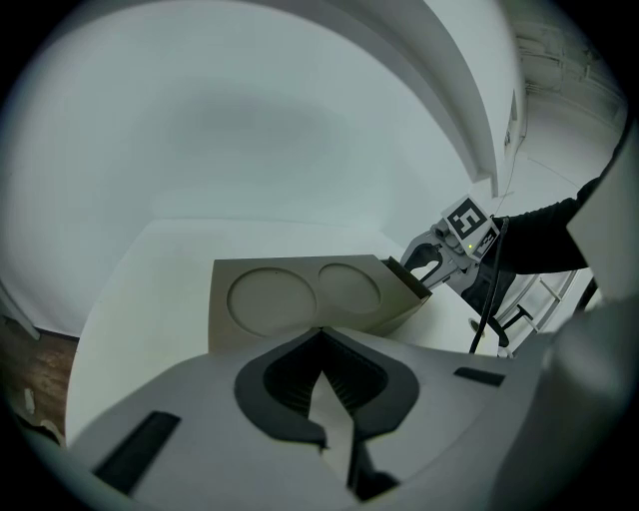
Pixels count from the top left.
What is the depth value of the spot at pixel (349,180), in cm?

About 46.2 cm.

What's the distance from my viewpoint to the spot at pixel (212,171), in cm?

About 28.7 cm.

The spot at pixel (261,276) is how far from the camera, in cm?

About 15.2 cm.

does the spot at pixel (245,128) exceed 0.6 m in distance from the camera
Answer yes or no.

No.

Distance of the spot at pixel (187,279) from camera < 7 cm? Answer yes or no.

No.

